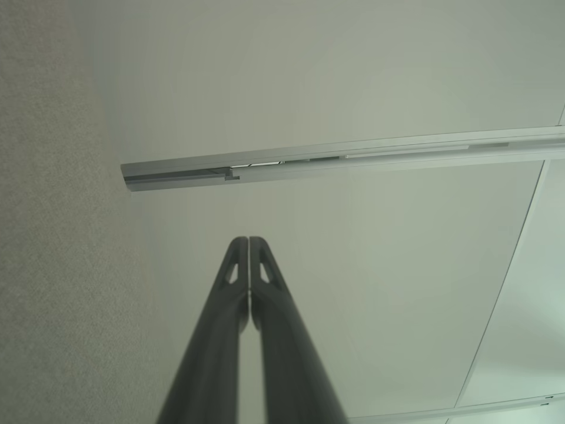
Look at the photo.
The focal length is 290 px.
farther object (the point at (468,402) | the point at (381,73)): the point at (468,402)
range the point at (26,220) to the point at (143,101): 475 millimetres
closest to lens, the point at (388,81) or the point at (27,63): the point at (27,63)
nearer the camera, the point at (145,403) or the point at (26,220): the point at (26,220)
